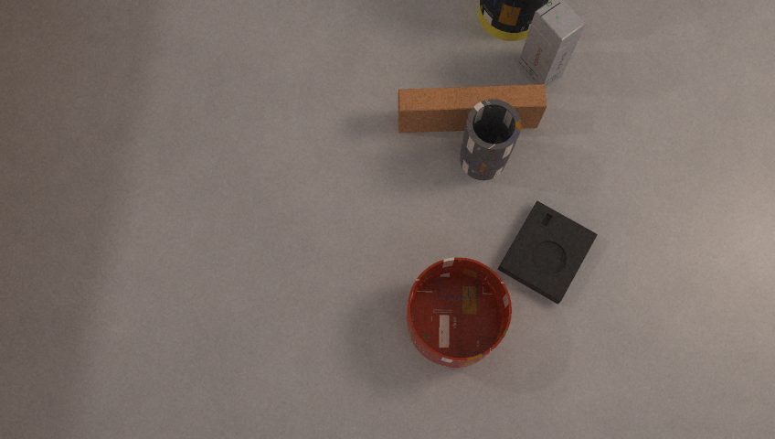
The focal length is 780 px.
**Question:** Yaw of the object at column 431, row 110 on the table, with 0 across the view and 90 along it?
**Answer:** 2°

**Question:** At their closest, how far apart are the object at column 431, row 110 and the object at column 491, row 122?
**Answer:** 0.6 centimeters

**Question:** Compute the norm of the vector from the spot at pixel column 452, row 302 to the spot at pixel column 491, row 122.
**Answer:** 15.4 centimeters

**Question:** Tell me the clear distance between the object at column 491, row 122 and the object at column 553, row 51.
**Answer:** 6.2 centimeters

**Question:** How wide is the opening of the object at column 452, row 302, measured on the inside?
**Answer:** 7.6 centimeters

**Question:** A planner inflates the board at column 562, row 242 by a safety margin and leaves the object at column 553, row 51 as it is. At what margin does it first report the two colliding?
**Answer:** 10.7 centimeters

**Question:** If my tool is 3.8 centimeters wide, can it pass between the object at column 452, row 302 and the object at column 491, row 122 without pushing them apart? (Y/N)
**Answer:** Y

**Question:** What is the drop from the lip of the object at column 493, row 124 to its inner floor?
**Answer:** 7.4 centimeters

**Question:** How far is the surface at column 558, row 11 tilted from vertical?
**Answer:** 90°

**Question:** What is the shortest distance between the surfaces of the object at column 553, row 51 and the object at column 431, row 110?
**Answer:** 1.6 centimeters

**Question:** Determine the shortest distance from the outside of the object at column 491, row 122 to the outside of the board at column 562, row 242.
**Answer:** 4.0 centimeters

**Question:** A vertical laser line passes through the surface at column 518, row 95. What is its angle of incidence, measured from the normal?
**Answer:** 0°

